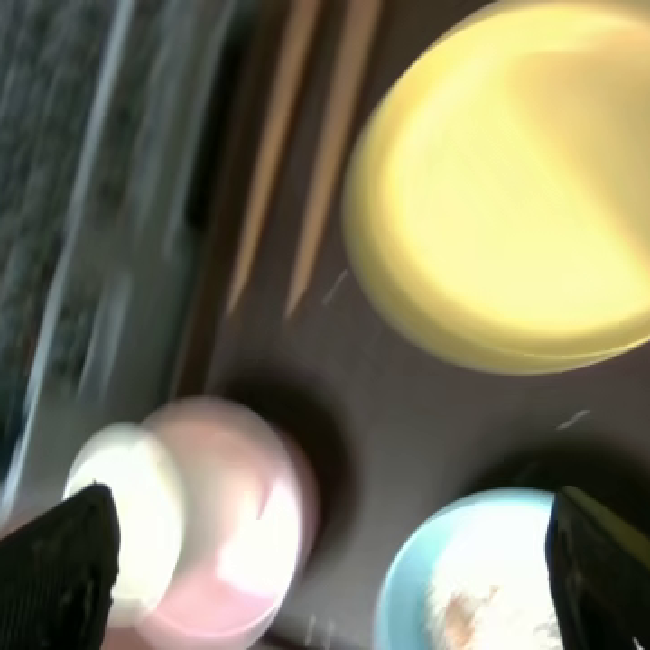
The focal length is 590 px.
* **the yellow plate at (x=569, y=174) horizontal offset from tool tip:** Right by 12.0 centimetres
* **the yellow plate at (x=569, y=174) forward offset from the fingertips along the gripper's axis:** 22.4 centimetres
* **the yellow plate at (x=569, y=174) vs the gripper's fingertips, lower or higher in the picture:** Higher
